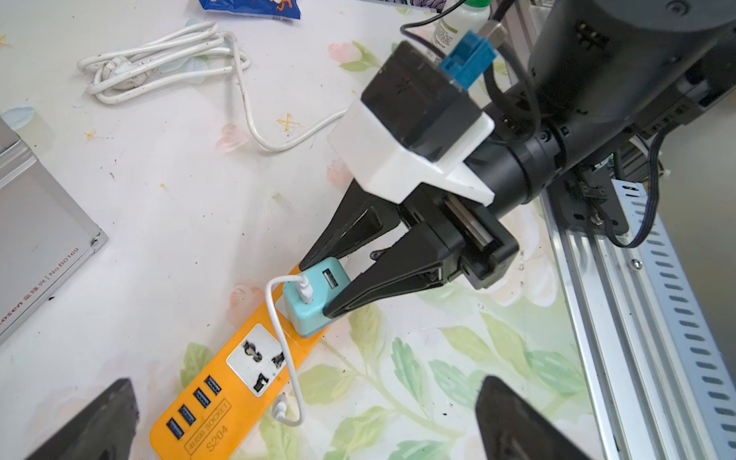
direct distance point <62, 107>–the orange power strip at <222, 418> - 35.9 cm.
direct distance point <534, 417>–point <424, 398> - 22.4 cm.
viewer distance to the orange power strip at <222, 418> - 22.6 cm.
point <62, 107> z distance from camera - 32.8 cm.
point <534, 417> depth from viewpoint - 8.7 cm.
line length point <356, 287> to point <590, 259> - 29.7 cm.
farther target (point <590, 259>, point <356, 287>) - Point <590, 259>.
